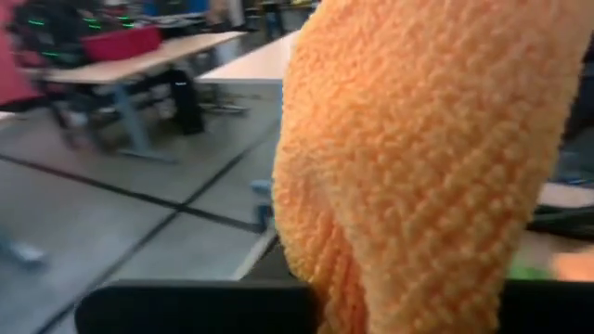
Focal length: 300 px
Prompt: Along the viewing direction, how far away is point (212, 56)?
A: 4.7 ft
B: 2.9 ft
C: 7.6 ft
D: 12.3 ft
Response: D

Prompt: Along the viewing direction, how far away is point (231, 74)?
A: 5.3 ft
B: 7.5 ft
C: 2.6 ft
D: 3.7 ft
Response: A

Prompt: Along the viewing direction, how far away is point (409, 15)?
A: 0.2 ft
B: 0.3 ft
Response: A

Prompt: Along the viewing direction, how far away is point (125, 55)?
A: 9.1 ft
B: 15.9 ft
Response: A

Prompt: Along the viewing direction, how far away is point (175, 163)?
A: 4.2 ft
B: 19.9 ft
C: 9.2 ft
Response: C

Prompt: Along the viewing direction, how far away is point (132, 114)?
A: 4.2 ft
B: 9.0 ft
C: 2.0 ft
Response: B

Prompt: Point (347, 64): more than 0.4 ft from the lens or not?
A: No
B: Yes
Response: A

